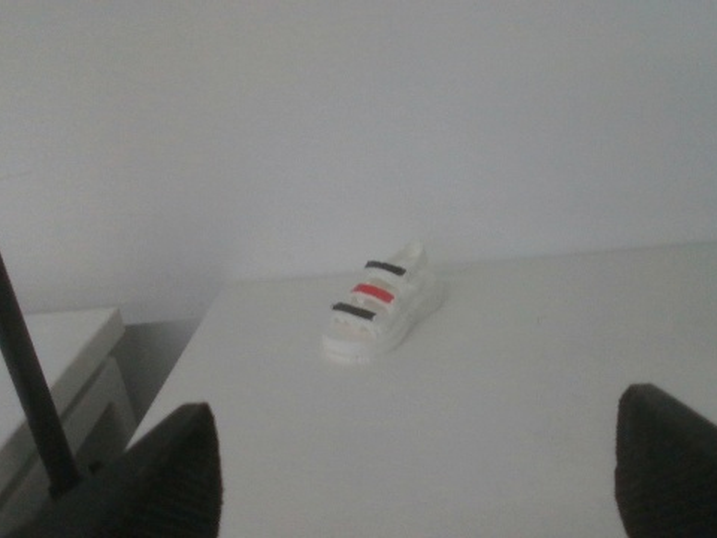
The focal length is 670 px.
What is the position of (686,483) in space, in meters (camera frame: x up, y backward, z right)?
(-0.029, -0.089, 0.045)

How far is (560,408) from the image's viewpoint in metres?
0.413

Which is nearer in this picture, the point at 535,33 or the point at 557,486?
the point at 557,486

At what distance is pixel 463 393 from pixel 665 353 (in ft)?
0.468

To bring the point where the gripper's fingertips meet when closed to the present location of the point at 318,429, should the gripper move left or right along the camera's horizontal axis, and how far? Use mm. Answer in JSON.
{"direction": "left", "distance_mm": 37}

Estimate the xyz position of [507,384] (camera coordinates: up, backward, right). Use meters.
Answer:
(-0.077, -0.445, 0.099)

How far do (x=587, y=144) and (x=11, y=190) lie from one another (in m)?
0.535

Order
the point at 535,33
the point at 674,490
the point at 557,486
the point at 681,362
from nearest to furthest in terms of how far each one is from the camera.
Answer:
the point at 674,490, the point at 557,486, the point at 681,362, the point at 535,33

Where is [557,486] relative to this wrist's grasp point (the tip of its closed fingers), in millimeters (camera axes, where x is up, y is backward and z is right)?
(-86, -232, 93)

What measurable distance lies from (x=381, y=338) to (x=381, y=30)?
26.0 centimetres

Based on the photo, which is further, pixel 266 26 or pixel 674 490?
pixel 266 26

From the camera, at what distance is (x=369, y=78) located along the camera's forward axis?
588 millimetres

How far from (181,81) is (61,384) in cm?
27.1

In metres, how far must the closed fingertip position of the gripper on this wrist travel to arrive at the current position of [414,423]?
0.313

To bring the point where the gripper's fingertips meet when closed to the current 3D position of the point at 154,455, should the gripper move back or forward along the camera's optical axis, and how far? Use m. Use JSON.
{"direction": "back", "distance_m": 0.021}

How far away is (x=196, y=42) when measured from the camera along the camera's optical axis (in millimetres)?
590

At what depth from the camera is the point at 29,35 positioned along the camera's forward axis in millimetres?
602

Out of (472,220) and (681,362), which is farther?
(472,220)

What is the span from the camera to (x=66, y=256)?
2.255 ft

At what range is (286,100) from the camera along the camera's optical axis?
1.977 feet

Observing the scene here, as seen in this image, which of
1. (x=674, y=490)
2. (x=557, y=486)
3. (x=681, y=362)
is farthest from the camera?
(x=681, y=362)

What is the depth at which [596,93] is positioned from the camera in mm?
575

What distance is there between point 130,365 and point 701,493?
0.713 metres

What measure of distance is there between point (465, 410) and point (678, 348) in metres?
0.158

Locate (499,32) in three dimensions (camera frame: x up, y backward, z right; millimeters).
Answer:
(199, -563, 118)

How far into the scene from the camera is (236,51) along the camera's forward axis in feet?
1.934

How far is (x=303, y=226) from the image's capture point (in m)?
0.651
